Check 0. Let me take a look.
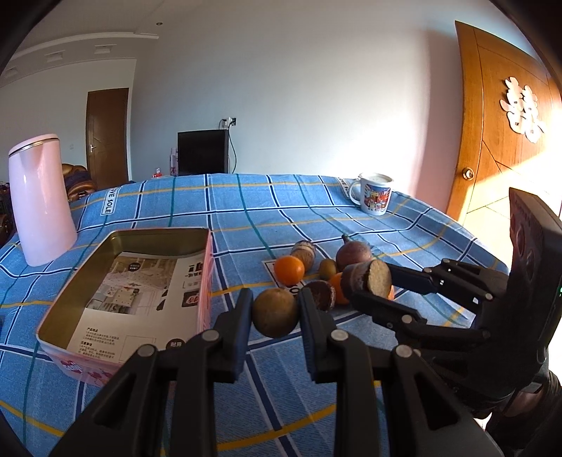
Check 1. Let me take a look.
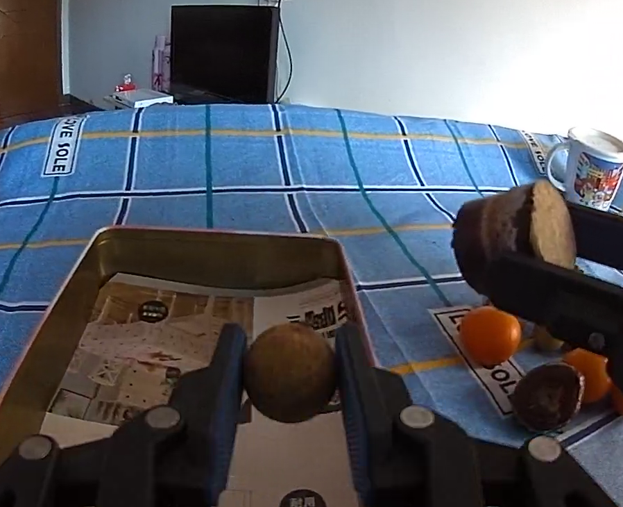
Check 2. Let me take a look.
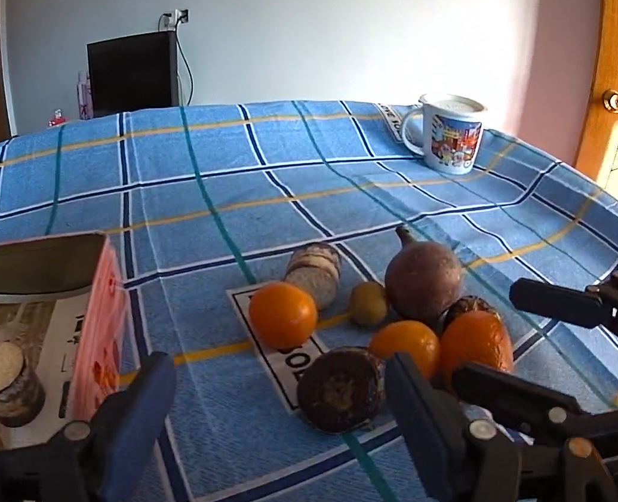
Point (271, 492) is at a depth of 4.8 inches.
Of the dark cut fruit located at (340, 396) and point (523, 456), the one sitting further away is the dark cut fruit located at (340, 396).
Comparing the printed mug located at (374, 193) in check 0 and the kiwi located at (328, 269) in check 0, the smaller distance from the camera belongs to the kiwi.
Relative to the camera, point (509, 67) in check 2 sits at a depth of 36.6 inches.
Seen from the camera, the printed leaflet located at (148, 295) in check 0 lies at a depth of 8.1 inches.
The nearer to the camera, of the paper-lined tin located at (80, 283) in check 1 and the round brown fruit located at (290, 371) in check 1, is the round brown fruit.
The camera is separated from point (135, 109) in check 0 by 110.4 inches.
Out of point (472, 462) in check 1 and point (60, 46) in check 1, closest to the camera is point (472, 462) in check 1.
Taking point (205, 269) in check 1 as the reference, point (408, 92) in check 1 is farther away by 45.2 inches.
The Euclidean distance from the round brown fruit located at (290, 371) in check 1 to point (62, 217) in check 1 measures 12.5 inches.
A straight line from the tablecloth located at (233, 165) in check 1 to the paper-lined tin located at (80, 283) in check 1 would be 9.4 inches long.
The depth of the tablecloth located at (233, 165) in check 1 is 16.4 inches.
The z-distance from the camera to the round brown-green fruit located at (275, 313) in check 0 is 4.1 inches.
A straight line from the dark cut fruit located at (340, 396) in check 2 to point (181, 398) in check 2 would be 2.9 inches long.
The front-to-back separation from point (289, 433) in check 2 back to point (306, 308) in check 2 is 1.5 inches.
